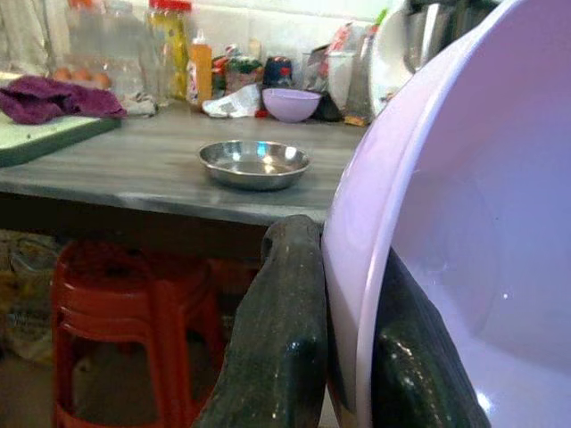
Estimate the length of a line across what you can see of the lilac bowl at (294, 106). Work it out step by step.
True size ≈ 12.3 cm
Endpoints: (264, 102), (315, 109)
Size in the image = √((315 − 264)² + (109 − 102)²) = 51 px
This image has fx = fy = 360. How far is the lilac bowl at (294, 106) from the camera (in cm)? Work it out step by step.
Depth = focal length × true size ÷ size in the image = 360 × 12.3 ÷ 51 = 86.8 cm
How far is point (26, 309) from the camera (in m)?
0.965
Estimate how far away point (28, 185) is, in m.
0.434
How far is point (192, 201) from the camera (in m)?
0.426
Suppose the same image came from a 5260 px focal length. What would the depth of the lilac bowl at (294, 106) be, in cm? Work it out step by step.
Depth = focal length × true size ÷ size in the image = 5260 × 12.3 ÷ 51 = 1268.6 cm
